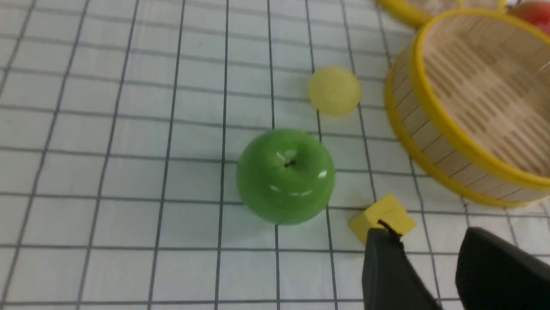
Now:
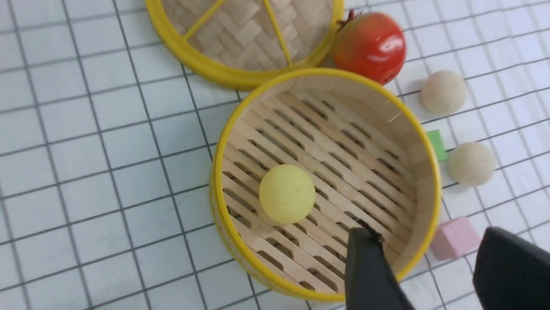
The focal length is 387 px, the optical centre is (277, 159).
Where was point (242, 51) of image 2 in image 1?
out of view
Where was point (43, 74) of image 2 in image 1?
out of view
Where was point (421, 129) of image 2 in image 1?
out of view
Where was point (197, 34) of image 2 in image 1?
out of view
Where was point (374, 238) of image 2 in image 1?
on the gripper
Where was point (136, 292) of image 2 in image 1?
hidden
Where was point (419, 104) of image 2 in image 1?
out of view
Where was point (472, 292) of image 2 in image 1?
on the gripper
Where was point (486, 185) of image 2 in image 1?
out of view
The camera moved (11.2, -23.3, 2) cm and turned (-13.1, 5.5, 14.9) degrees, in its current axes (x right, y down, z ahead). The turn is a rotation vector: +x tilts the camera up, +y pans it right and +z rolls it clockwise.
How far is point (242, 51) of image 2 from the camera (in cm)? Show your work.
Same point in image 1: out of view, so can't triangulate
Depth ≈ 41.5 cm
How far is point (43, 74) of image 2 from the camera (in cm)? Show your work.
Same point in image 1: out of view, so can't triangulate
Depth ≈ 38.8 cm
